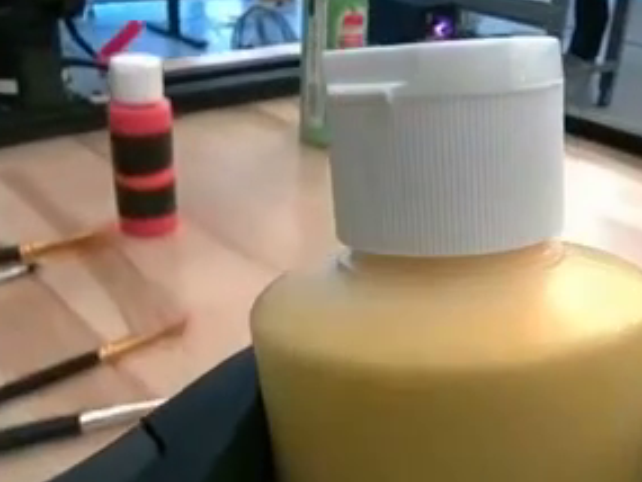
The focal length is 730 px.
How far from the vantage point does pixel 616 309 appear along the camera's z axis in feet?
0.24

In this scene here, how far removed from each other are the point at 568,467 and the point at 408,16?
3.77m

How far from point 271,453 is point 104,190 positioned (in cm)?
43.4

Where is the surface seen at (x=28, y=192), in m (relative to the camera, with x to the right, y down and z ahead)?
(-0.185, -0.031, 0.487)

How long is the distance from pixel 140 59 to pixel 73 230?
108mm

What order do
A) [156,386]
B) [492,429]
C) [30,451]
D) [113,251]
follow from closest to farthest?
[492,429] → [30,451] → [156,386] → [113,251]

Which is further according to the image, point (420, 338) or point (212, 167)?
point (212, 167)

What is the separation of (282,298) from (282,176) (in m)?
0.44

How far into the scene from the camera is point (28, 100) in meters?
0.57

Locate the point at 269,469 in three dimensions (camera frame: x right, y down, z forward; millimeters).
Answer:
(-6, 26, 85)

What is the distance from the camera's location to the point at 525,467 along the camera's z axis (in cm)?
6.9

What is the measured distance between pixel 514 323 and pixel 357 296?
0.02m

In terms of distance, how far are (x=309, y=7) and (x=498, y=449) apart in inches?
20.15

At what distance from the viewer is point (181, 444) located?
71mm

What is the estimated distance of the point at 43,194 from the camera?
484 millimetres

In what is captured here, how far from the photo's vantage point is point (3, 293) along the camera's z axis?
0.38 meters

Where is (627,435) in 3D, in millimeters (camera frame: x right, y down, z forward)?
(32, 20, 73)

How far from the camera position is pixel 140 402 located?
11.86 inches

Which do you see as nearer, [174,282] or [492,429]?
[492,429]

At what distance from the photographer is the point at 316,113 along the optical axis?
22.60 inches

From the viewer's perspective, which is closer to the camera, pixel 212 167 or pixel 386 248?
pixel 386 248

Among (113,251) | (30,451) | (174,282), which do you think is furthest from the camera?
(113,251)

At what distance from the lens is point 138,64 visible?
399mm
